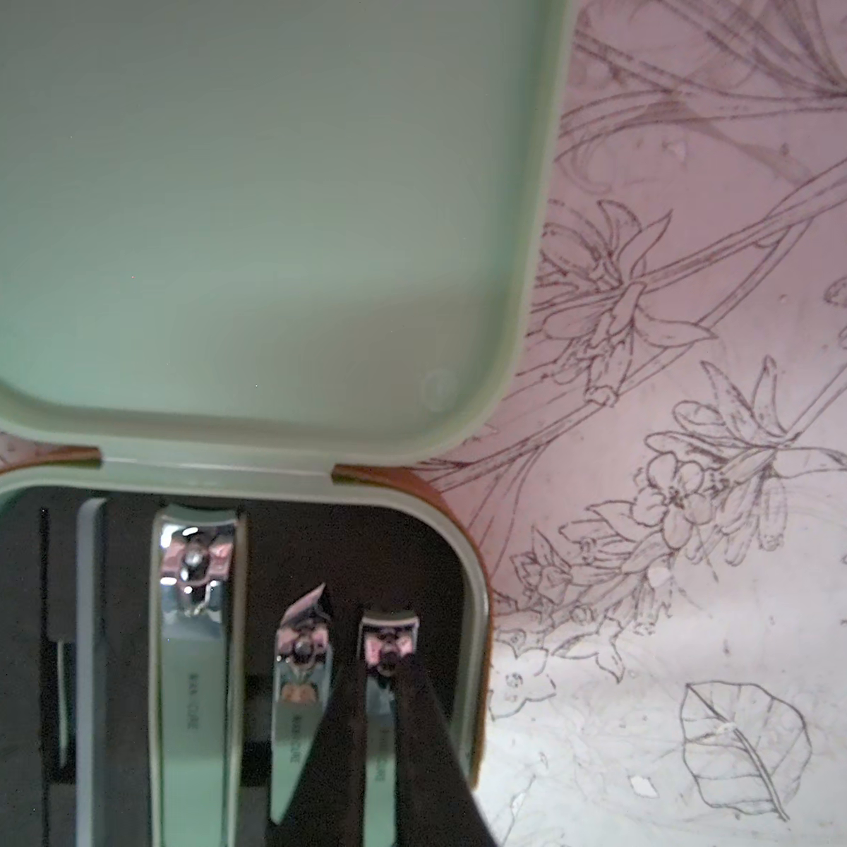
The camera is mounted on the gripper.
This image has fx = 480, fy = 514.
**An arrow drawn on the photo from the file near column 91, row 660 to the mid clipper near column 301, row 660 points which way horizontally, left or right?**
right

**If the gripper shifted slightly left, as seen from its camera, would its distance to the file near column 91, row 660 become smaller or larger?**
smaller

